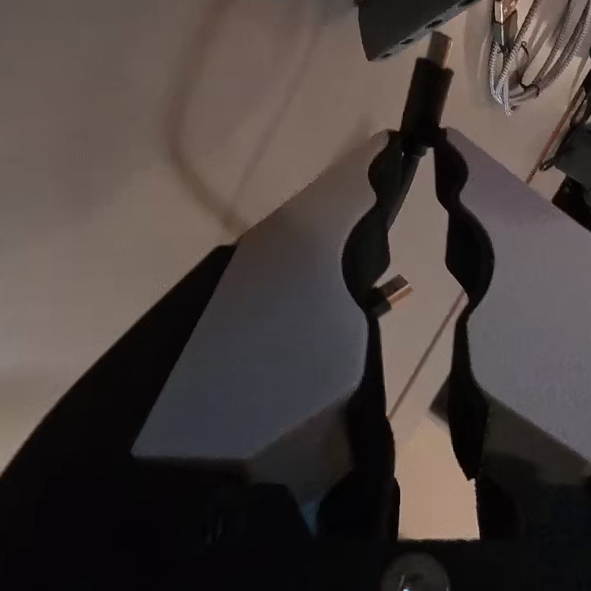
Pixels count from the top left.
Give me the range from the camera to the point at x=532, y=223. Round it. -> around 0.09 meters
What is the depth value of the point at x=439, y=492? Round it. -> around 4.36 meters
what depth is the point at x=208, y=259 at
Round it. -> around 0.10 meters
